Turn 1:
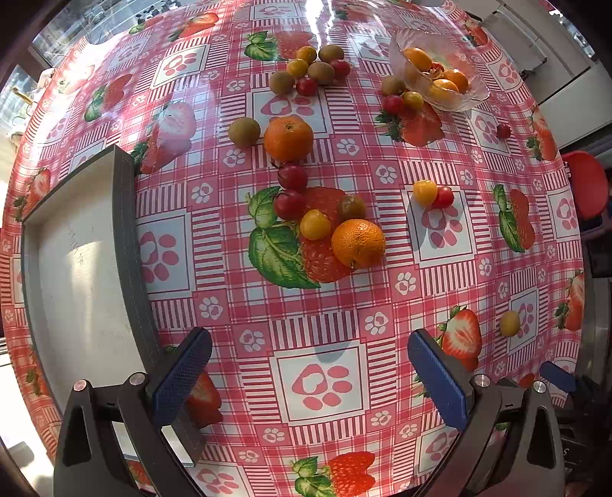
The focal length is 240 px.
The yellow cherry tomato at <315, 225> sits 16.5 cm from the camera.
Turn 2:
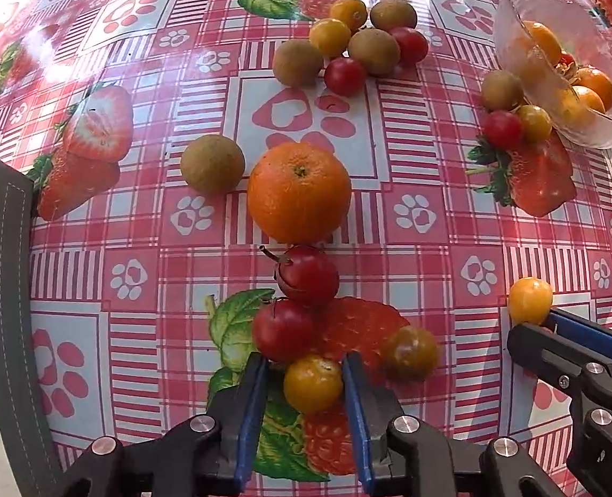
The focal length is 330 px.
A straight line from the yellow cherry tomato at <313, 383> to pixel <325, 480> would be 5.1 cm long.
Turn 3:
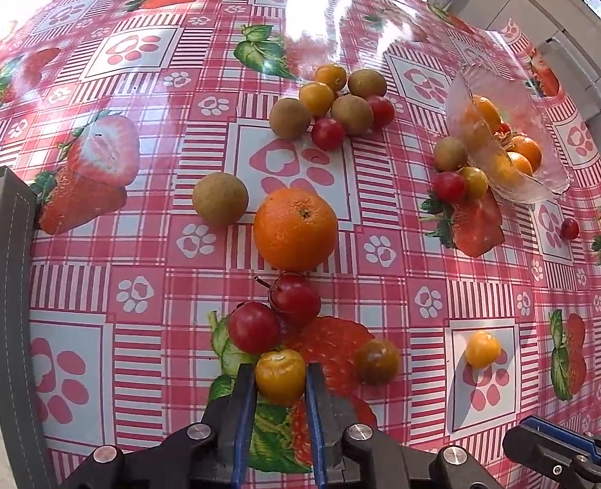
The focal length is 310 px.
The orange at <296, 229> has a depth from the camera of 12.9 cm.
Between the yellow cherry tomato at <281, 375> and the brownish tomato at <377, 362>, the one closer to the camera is the yellow cherry tomato.
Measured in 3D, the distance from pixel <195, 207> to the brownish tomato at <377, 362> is 11.1 cm.
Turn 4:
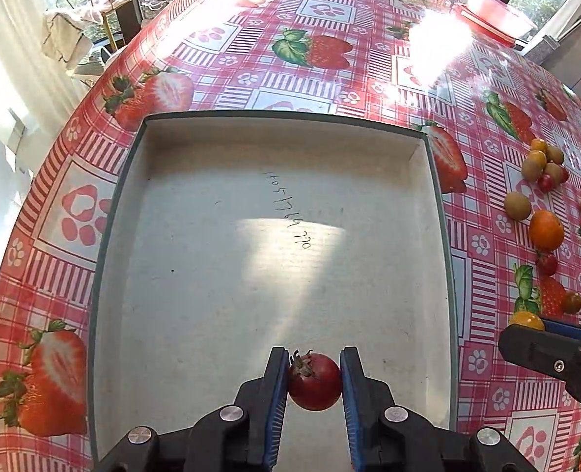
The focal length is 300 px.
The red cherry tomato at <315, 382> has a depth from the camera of 10.1 cm.
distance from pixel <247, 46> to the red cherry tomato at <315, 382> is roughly 33.0 cm
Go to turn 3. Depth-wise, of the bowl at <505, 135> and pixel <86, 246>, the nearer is pixel <86, 246>.
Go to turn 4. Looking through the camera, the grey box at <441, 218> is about 18.3 cm away.
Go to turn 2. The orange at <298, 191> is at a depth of 10.9 cm.
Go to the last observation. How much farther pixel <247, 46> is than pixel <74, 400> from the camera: 14.1 cm.
